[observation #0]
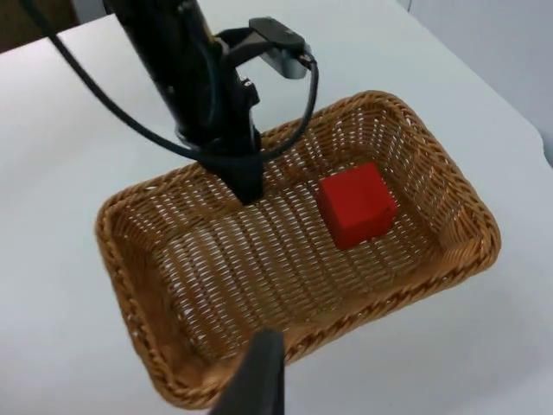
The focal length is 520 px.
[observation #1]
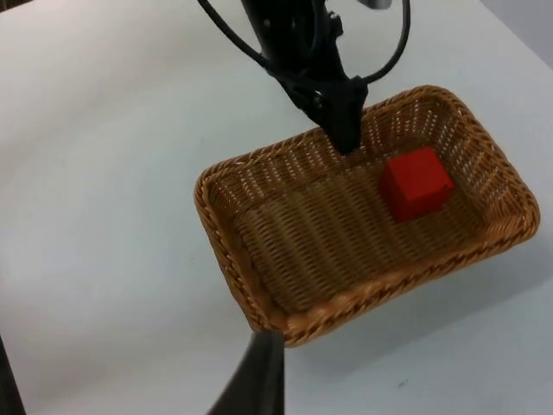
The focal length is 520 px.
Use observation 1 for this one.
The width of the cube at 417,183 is 0.067 meters.
